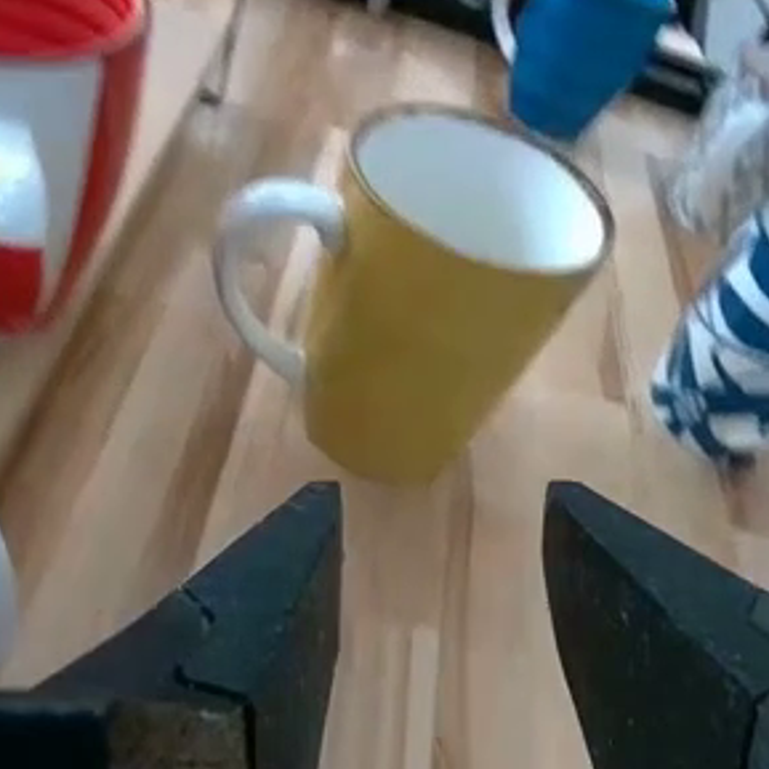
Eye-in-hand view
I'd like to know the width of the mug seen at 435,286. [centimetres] 10.3 centimetres.
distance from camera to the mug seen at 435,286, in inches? 10.3 inches.
